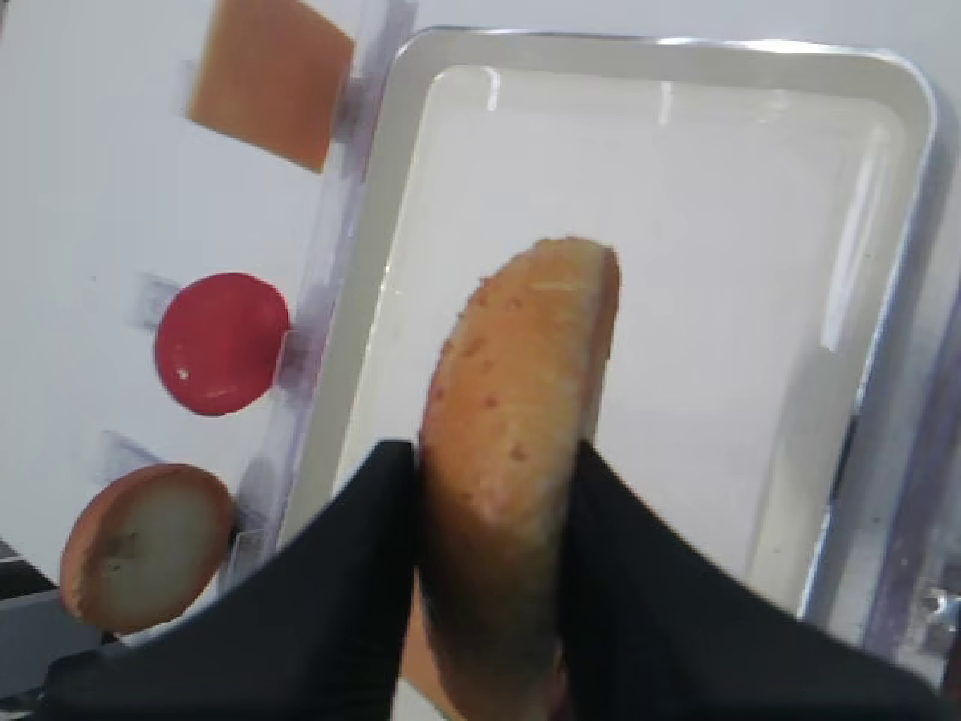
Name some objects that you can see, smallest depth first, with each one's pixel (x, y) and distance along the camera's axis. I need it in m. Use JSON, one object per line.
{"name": "brown oval object", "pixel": [515, 388], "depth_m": 0.104}
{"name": "white tray", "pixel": [756, 202], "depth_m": 0.310}
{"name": "orange block", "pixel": [274, 74], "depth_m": 0.384}
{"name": "red round object", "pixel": [218, 343], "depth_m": 0.386}
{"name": "brown oval object", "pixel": [140, 553], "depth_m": 0.388}
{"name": "white tray", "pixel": [113, 200], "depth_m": 0.539}

